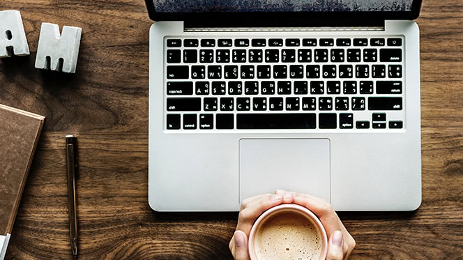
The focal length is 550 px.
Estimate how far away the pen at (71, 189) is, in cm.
86.9
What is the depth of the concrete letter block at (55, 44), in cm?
87.2
